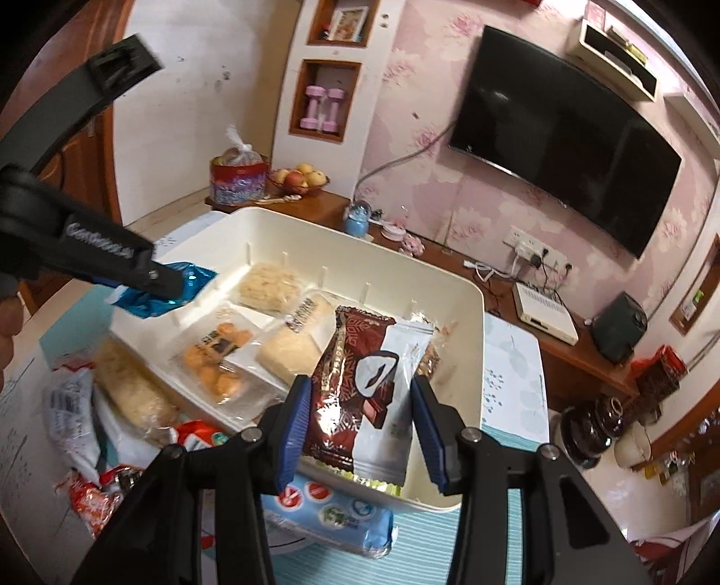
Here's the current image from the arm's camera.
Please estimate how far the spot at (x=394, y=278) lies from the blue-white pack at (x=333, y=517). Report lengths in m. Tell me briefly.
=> Somewhere around 0.26 m.
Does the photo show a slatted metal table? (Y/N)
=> N
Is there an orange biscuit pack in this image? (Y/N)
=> Y
